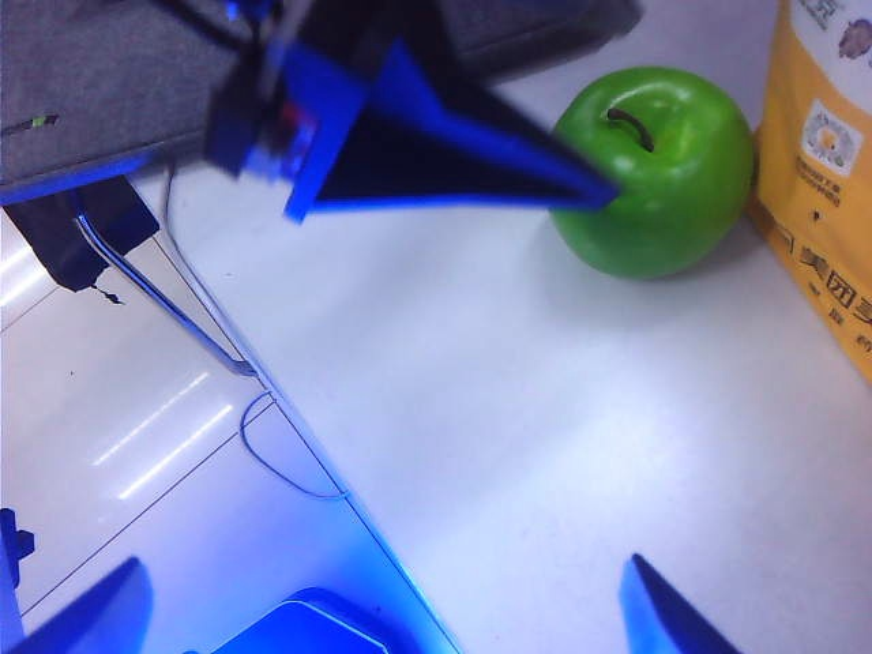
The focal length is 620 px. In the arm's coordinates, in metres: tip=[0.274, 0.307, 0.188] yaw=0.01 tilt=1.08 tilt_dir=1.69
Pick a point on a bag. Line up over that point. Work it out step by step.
Bag: at (812, 207)
Where the gripper would land: (509, 633)
Error right in the image: about 0.115 m
Error up in the image: about 0.126 m
Image right, in the arm's axes = (cos(yaw), sin(yaw)) = (cos(0.01), sin(0.01)) = (1.000, 0.010)
Image up, in the arm's axes = (-sin(yaw), cos(yaw)) = (-0.010, 1.000)
Move = error right * image right + error up * image up = 0.115 * (1.000, 0.010) + 0.126 * (-0.010, 1.000) = (0.114, 0.127) m
Target = tip + move = (0.274, 0.307) + (0.114, 0.127) = (0.388, 0.434) m
Length of the move = sqrt(0.114^2 + 0.127^2) = 0.171 m
Lined up already (within 0.02 m)? 0.171 >= 0.02, so no
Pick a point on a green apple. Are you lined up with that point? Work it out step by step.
Green apple: at (661, 130)
Where the gripper would land: (509, 633)
Error right in the image: about 0.072 m
Error up in the image: about 0.164 m
Image right, in the arm's axes = (cos(yaw), sin(yaw)) = (cos(0.01), sin(0.01)) = (1.000, 0.010)
Image up, in the arm's axes = (-sin(yaw), cos(yaw)) = (-0.010, 1.000)
Move = error right * image right + error up * image up = 0.072 * (1.000, 0.010) + 0.164 * (-0.010, 1.000) = (0.070, 0.165) m
Target = tip + move = (0.274, 0.307) + (0.070, 0.165) = (0.344, 0.472) m
Length of the move = sqrt(0.070^2 + 0.165^2) = 0.179 m
Lined up (within 0.02 m)? 0.179 >= 0.02, so no
